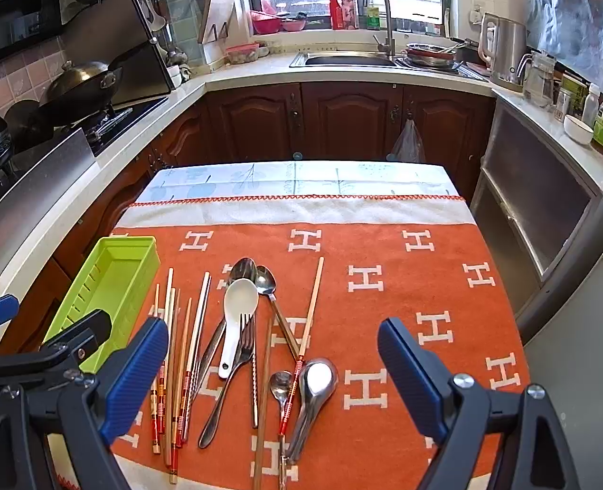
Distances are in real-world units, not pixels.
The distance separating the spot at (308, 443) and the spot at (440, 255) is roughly 0.310 m.
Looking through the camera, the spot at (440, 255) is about 0.399 m away.
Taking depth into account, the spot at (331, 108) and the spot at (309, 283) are 0.794 m apart.
